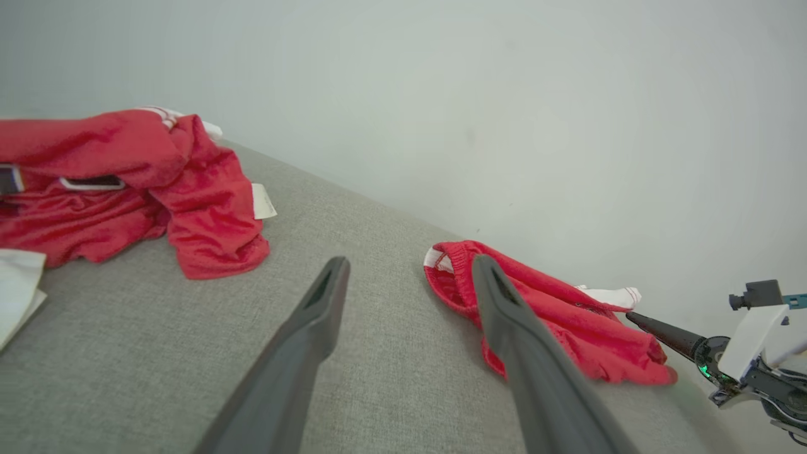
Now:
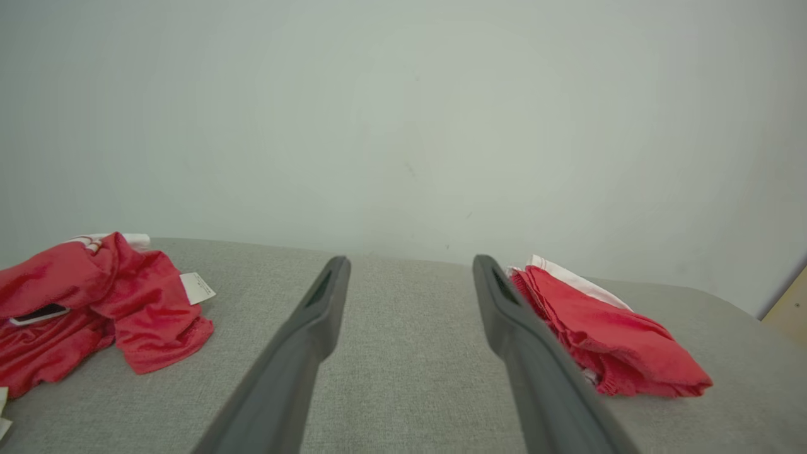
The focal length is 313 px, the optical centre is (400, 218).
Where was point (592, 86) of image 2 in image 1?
[685, 113]
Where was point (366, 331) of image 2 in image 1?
[420, 298]
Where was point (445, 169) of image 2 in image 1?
[504, 152]
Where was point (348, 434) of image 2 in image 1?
[402, 403]
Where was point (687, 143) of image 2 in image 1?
[750, 201]
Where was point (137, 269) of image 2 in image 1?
[207, 163]
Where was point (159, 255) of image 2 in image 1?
[230, 154]
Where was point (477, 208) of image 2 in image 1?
[521, 201]
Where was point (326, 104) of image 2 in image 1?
[409, 46]
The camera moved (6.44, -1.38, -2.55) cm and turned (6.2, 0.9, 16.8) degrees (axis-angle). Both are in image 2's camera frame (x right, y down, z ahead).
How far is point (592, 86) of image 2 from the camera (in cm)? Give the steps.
In image 1: (685, 113)
Lens distortion: too large to triangulate
Depth by eye ~ 62.8 cm
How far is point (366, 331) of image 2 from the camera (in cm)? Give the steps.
In image 1: (420, 298)
Lens distortion: small
With the camera's turn undone = (420, 298) rotated by (-6.2, -0.9, -16.8) degrees = (444, 326)
Disparity in x = 444 - 366 = 78 px
Pixels from centre = 444 - 400 = 44 px
Depth = (focal length * move right - pixels from centre * move ahead) / disparity = (313 * 6.44 - 44 * (-2.55)) / 78 = (2015.72 - (-112.2)) / 78 = 2127.92 / 78 = 27.3 cm
